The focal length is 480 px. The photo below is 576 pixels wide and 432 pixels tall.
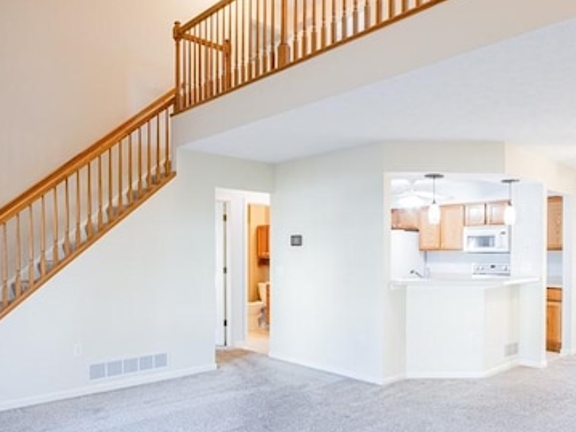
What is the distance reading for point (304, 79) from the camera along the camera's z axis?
12.4 feet

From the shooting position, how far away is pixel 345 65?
342cm

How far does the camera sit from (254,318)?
350 inches

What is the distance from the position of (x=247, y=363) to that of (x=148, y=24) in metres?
4.47

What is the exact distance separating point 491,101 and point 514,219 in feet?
8.32

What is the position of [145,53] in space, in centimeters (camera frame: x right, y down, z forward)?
(-175, -202, 667)

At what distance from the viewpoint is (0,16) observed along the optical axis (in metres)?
5.69

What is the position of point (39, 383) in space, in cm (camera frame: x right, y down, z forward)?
(-216, 149, 452)

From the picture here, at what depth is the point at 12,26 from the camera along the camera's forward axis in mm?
5749

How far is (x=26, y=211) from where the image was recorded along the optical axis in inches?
219

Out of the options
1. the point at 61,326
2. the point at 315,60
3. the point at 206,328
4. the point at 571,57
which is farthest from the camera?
the point at 206,328

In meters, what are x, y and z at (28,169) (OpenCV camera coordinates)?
(-2.72, -0.47, 5.69)

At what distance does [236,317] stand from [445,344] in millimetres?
3273

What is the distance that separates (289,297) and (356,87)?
126 inches

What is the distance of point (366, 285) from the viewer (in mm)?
4945

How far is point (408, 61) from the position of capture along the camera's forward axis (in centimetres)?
297

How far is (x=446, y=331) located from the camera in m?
4.92

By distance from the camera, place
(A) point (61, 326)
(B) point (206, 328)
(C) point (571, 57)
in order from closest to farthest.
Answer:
(C) point (571, 57) → (A) point (61, 326) → (B) point (206, 328)

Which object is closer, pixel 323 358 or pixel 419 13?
pixel 419 13

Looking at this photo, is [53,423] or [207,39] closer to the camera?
[53,423]

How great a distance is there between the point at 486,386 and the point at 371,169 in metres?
2.49

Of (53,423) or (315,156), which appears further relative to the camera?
(315,156)

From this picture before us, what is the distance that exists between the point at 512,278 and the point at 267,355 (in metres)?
3.20
